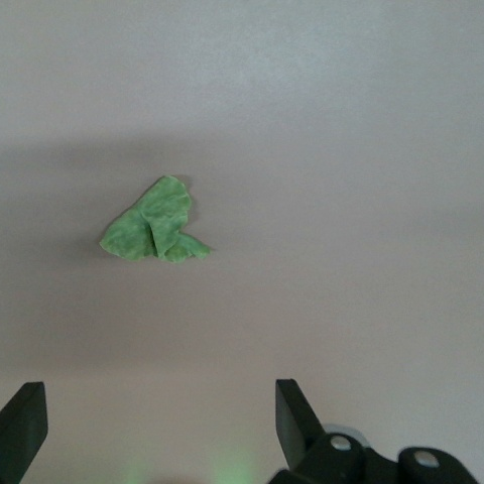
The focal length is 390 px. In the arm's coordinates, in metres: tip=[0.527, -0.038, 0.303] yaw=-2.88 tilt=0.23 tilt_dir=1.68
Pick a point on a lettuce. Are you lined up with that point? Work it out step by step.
Lettuce: pixel (153, 235)
Where the gripper would land: (185, 206)
Error right in the image ~ -0.037 m
Error up in the image ~ -0.035 m
Image right, in the arm's axes = (cos(yaw), sin(yaw)) = (cos(-2.88), sin(-2.88)) = (-0.966, -0.259)
Image up, in the arm's axes = (-sin(yaw), cos(yaw)) = (0.259, -0.966)
Move = error right * image right + error up * image up = -0.037 * (-0.966, -0.259) + (-0.035) * (0.259, -0.966) = (0.027, 0.043) m
Target = tip + move = (0.527, -0.038) + (0.027, 0.043) = (0.554, 0.005) m
Distance to move = sqrt(0.027**2 + 0.043**2) = 0.051 m
Lined up (within 0.02 m)? 0.051 >= 0.02, so no
